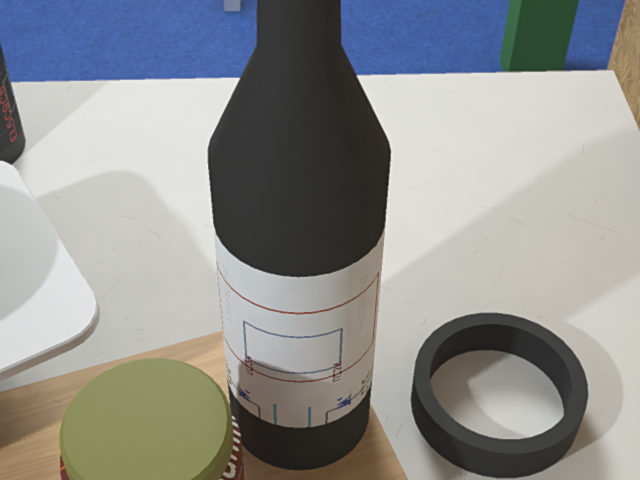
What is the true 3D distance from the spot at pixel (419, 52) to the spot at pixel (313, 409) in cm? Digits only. 198.1
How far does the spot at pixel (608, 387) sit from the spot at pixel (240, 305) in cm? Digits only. 23.7
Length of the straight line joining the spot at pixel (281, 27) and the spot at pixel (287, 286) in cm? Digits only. 11.3
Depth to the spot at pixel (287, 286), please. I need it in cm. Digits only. 40.9
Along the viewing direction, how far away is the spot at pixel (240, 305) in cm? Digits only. 43.3
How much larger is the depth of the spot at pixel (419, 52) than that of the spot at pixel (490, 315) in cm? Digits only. 180.9
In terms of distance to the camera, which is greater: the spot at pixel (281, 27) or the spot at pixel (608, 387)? spot at pixel (608, 387)
